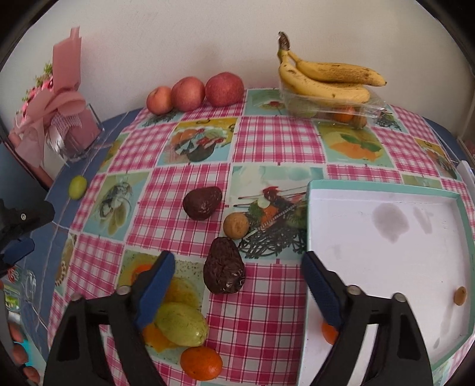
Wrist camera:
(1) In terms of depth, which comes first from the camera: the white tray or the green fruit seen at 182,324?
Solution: The nearer one is the green fruit.
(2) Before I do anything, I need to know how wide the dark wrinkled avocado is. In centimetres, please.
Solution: Best guess: 3.4 cm.
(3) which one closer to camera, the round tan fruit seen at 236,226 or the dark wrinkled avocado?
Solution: Pretty sure it's the dark wrinkled avocado.
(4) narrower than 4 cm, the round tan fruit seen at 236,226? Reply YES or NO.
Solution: YES
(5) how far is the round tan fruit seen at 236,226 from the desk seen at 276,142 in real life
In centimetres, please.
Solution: It comes to 13.9 cm.
